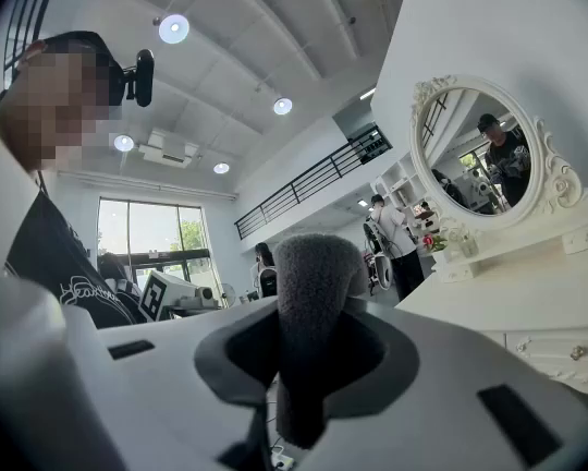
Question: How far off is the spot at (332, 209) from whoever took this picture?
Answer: The camera is separated from the spot at (332, 209) by 187.7 in.

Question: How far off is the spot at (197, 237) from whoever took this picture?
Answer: The camera is separated from the spot at (197, 237) by 206.4 in.

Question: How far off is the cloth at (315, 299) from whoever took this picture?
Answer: The camera is separated from the cloth at (315, 299) by 2.9 in.

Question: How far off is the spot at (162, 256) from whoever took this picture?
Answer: The camera is separated from the spot at (162, 256) by 164.1 in.

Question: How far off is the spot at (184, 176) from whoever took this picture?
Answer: The camera is separated from the spot at (184, 176) by 186.2 in.

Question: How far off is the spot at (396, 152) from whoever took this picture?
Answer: The camera is separated from the spot at (396, 152) by 122.0 in.

